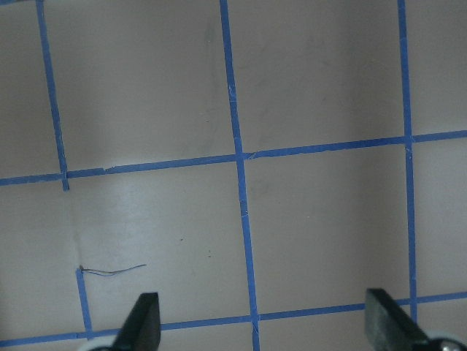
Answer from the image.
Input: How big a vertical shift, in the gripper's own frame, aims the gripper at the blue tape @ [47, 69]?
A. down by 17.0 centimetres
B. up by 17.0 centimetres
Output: B.
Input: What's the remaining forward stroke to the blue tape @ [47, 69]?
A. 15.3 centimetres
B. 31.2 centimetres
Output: B.
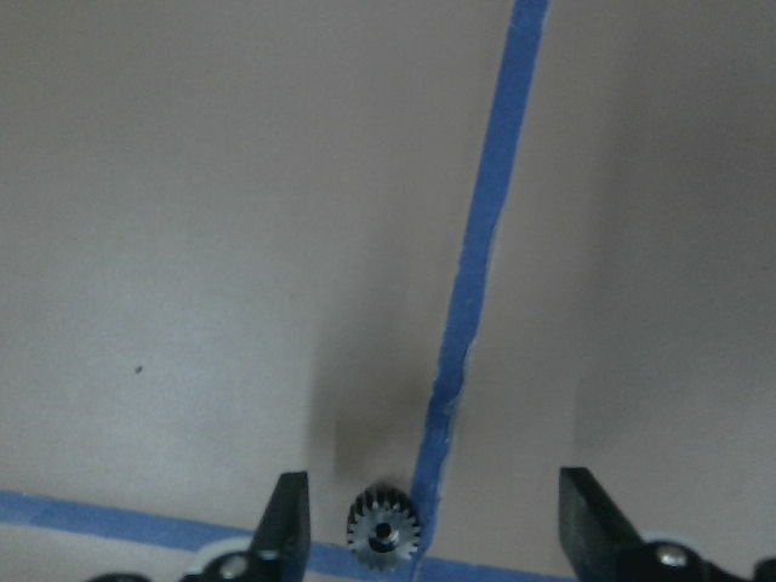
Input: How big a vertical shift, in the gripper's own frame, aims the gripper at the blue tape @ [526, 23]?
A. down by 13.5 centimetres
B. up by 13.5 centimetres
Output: B.
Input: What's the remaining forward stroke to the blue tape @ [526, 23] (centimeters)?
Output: 1.9 centimetres
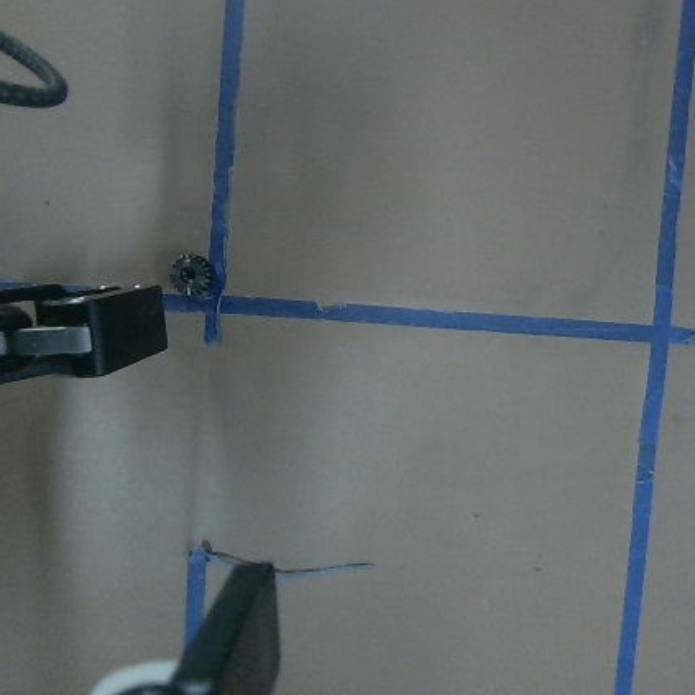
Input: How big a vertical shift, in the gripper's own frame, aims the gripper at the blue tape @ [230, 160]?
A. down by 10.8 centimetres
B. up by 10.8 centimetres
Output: B.
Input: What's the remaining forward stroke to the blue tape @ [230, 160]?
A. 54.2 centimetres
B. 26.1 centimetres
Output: B.
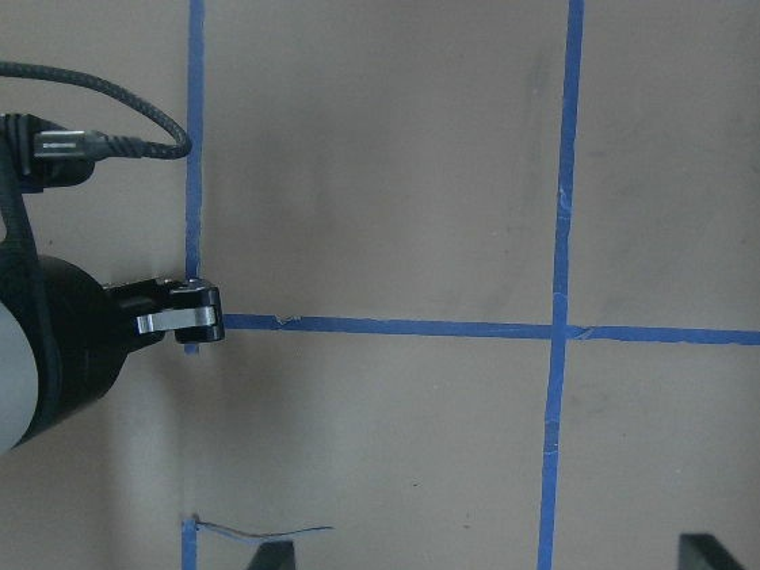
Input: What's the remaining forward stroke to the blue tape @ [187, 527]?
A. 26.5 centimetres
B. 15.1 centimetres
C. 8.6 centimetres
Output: A.
